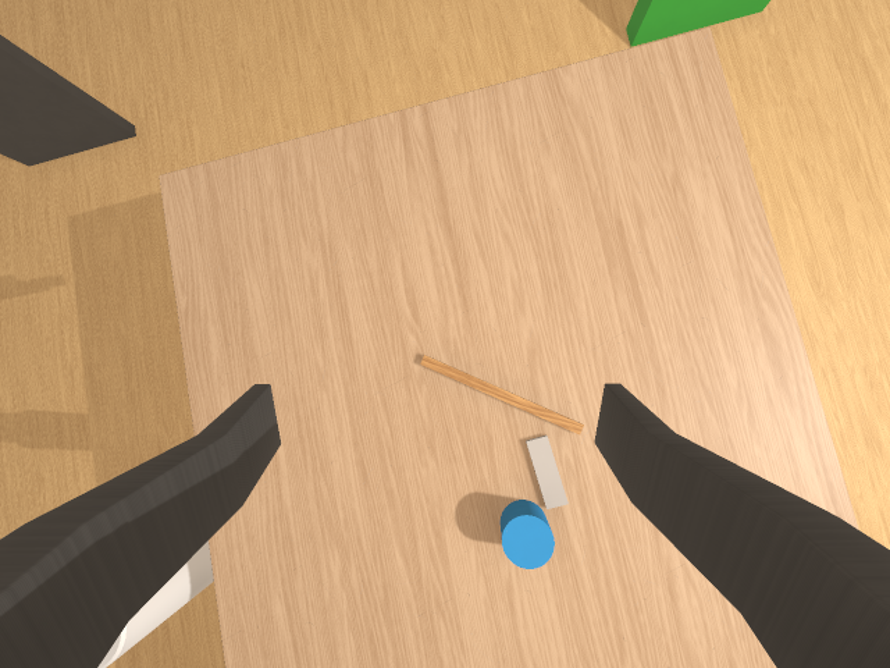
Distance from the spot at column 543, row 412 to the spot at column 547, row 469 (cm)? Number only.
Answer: 5.8
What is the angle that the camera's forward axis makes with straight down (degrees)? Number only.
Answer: 7
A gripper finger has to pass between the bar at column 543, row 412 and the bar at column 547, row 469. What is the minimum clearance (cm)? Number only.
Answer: 1.5
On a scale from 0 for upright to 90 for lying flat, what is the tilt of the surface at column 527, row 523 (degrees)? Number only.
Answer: 89
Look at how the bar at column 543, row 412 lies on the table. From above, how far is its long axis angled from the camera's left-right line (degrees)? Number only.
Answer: 23
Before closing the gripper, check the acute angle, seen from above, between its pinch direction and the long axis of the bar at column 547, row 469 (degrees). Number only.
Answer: 74
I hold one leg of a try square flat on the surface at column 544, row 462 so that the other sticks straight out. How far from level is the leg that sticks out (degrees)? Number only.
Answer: 90
